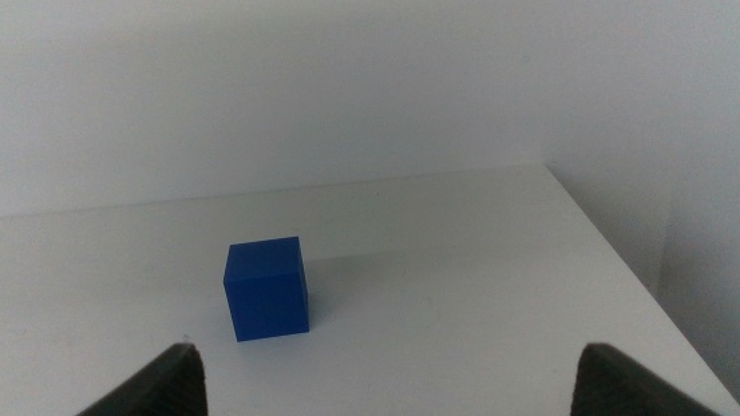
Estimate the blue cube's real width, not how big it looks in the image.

5.2 cm

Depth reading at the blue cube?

39.6 cm

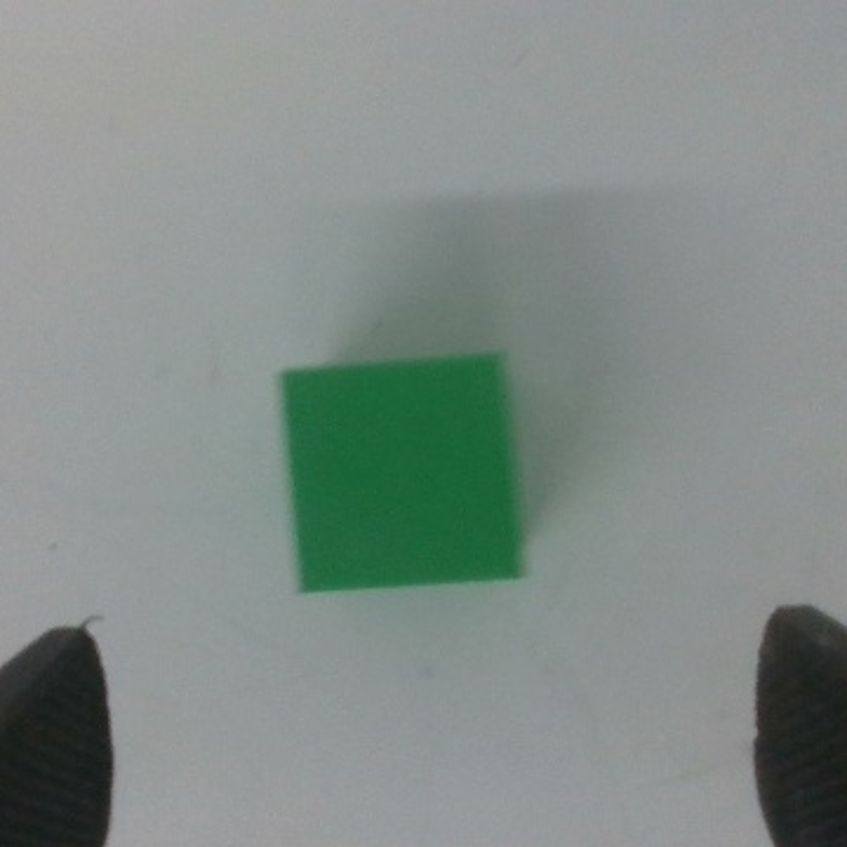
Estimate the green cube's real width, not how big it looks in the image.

4.8 cm

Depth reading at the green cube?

22.3 cm

